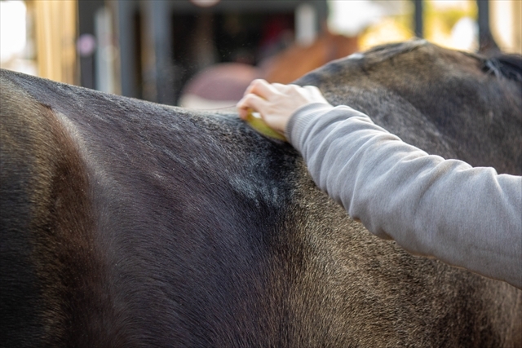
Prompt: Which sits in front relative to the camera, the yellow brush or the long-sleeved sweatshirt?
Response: the long-sleeved sweatshirt

